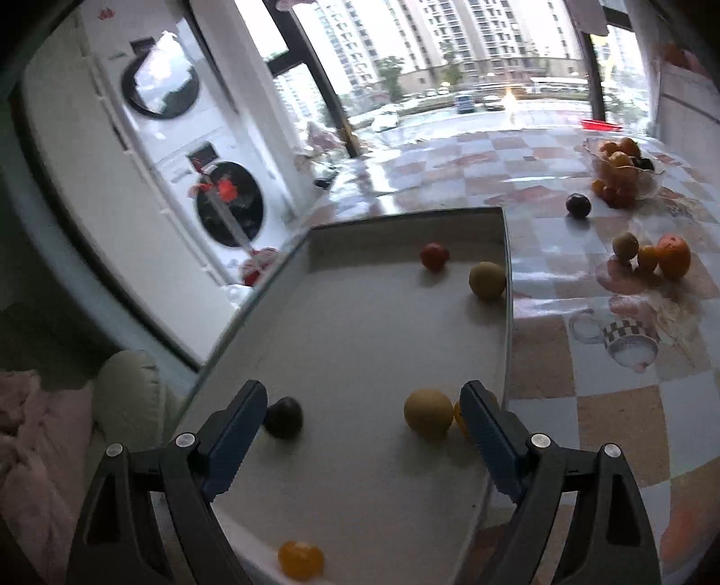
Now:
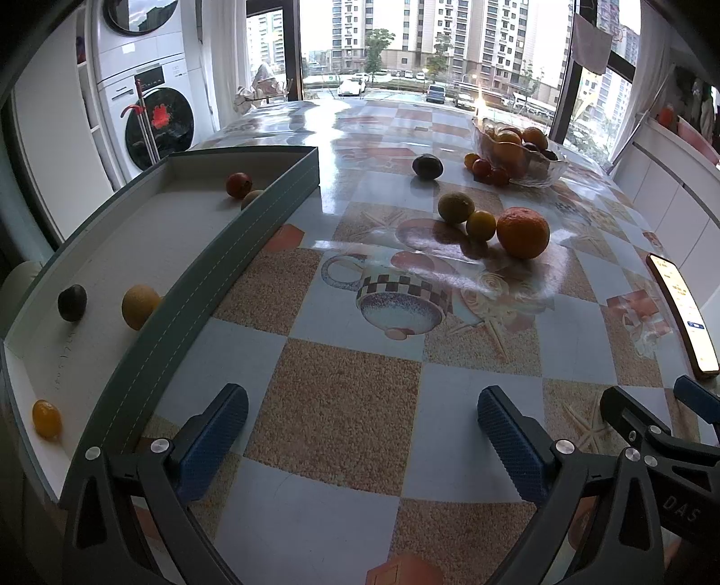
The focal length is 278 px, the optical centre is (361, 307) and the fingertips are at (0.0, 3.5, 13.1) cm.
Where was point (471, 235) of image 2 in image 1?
[642, 268]
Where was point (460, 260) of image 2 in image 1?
[645, 294]
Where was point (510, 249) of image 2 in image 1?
[669, 274]
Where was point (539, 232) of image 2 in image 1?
[686, 254]
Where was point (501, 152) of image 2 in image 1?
[618, 174]
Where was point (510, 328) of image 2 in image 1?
[690, 339]
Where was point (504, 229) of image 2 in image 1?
[664, 259]
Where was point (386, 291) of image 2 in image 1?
[620, 336]
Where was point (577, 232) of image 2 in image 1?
[690, 234]
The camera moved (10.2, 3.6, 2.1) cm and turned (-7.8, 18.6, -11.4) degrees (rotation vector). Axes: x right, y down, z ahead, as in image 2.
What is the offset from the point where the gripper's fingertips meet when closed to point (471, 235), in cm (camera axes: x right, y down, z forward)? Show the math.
Same point in image 1: (642, 268)
Lens distortion: too large to triangulate
Depth by eye ≈ 17.8 cm
Right of the camera ≈ 7.6 cm
Down from the camera ≈ -5.0 cm
From the fingertips = (right, down, depth) − fingertips = (7.6, -5.0, 17.8) − (0.0, 3.5, 13.1) = (7.6, -8.5, 4.7) cm
Between the fingers? no
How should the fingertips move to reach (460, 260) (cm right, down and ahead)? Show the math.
Same point in image 1: (645, 294)
Lens distortion: too large to triangulate
Depth by eye ≈ 16.7 cm
Right of the camera ≈ 6.2 cm
Down from the camera ≈ -3.0 cm
From the fingertips = (right, down, depth) − fingertips = (6.2, -3.0, 16.7) − (0.0, 3.5, 13.1) = (6.2, -6.5, 3.6) cm
Between the fingers? no
